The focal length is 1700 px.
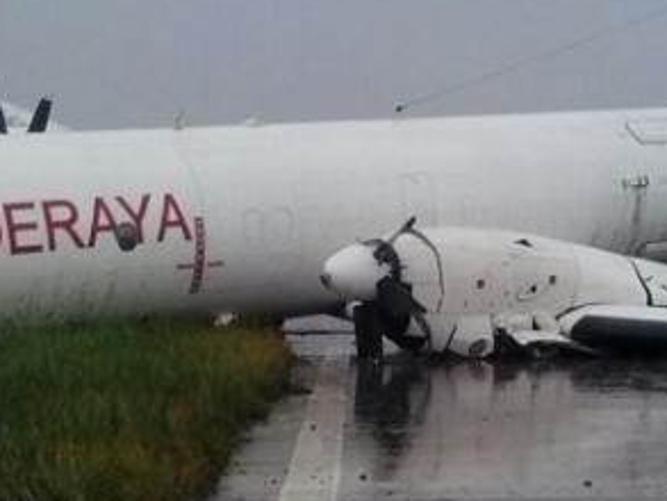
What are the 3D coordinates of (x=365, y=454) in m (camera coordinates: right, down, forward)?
(0.20, 1.28, 10.61)

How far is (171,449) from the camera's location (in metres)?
9.76

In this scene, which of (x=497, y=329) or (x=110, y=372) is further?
(x=497, y=329)

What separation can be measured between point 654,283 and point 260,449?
345 inches

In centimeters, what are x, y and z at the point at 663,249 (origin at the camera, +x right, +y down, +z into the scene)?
(430, -1, 2206)

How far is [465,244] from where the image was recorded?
58.2 feet

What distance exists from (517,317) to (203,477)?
872 cm

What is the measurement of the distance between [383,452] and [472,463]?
2.38 ft

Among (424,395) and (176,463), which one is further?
(424,395)

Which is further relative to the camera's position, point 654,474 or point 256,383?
point 256,383

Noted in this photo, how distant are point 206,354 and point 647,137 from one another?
9861 mm

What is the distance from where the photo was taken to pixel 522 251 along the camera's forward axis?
17993 mm

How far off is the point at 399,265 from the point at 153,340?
3.30m

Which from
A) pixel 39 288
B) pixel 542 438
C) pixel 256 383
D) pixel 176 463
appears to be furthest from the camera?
pixel 39 288

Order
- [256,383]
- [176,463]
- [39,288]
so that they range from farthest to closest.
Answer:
[39,288] → [256,383] → [176,463]

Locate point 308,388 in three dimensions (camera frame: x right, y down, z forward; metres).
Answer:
(-0.22, 1.19, 14.71)

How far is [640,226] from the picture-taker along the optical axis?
71.0ft

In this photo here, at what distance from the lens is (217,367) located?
13227mm

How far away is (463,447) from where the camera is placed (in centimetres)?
1092

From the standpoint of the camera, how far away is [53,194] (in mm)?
16781

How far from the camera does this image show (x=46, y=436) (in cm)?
954

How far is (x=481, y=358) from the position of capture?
17296 mm

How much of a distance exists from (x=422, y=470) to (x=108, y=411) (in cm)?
197
